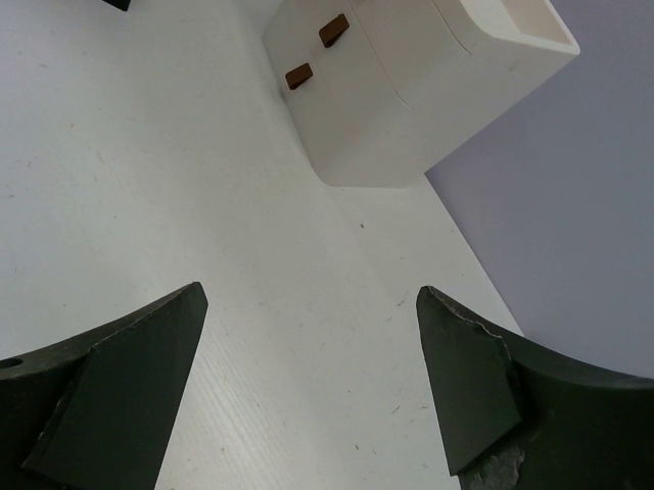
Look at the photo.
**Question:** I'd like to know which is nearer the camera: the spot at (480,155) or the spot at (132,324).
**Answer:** spot at (132,324)

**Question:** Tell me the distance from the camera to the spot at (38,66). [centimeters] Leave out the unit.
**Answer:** 36.3

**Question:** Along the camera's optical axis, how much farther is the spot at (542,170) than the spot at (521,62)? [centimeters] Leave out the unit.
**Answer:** 16.2

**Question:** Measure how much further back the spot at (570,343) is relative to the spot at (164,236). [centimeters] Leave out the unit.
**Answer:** 25.4

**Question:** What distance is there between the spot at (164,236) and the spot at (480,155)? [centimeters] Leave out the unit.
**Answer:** 48.8

